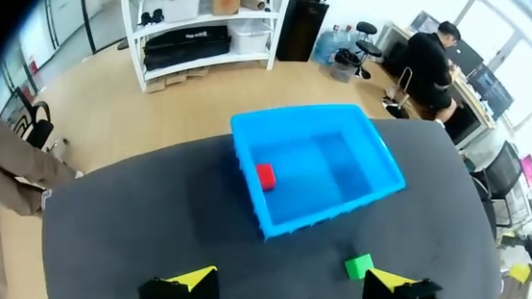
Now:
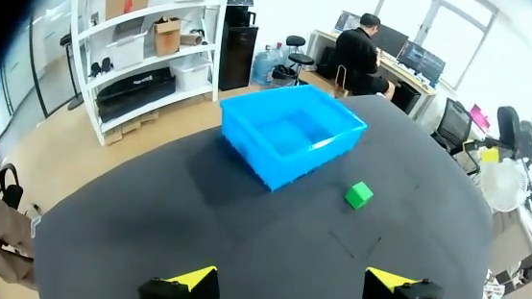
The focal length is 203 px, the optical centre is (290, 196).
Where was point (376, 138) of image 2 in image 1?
[415, 187]
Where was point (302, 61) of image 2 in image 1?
[369, 50]
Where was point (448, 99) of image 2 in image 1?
[506, 142]
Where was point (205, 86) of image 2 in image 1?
[261, 52]
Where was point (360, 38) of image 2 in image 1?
[433, 45]
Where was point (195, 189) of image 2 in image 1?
[188, 216]
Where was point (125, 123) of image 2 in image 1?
[170, 74]
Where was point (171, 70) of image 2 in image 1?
[228, 29]
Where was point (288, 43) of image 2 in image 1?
[358, 29]
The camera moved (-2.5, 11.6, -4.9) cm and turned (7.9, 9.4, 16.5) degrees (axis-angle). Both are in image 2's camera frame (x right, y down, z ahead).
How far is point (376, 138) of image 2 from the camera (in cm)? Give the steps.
In image 1: (415, 187)
Lens distortion: too large to triangulate
Depth ≈ 47.7 cm
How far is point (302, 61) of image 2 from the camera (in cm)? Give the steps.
In image 1: (369, 50)
Lens distortion: too large to triangulate
Depth ≈ 186.0 cm
